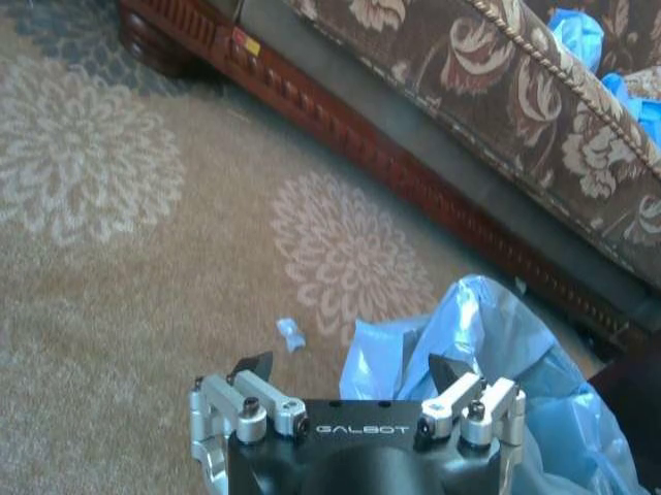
(1) What's the z-distance of the point at (323, 324) from the camera?
a. 40.8 cm
b. 86.6 cm
c. 59.4 cm
d. 126.1 cm
Solution: c.
(2) Estimate the camera's range to the bag at (496, 355).
a. 84.2 cm
b. 36.2 cm
c. 128.3 cm
d. 55.2 cm
Solution: b.
(3) How far does the camera sit from the point at (143, 342)?
a. 41.7 cm
b. 88.7 cm
Solution: a.
(4) Distance of the point at (608, 274) from the lens?
a. 102.3 cm
b. 32.5 cm
c. 57.7 cm
Solution: a.
(5) If you measured straight from the point at (143, 342) to the bag at (496, 355) with a ruler, what would you get?
a. 25.7 cm
b. 41.8 cm
Solution: b.
